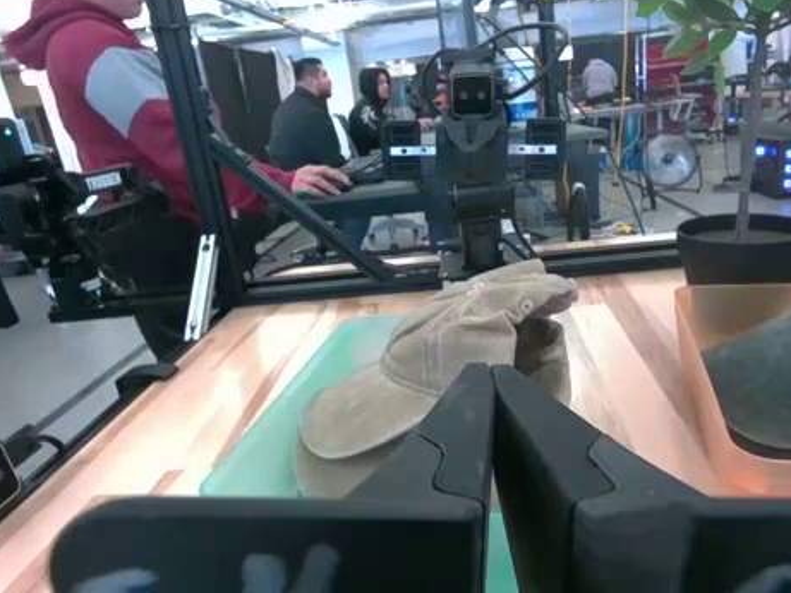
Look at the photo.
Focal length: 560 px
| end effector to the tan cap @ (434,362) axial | 7.4 inches. |
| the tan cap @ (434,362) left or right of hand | Left. |
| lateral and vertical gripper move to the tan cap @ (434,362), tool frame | Left: 0.4 inches, down: 3.8 inches. |
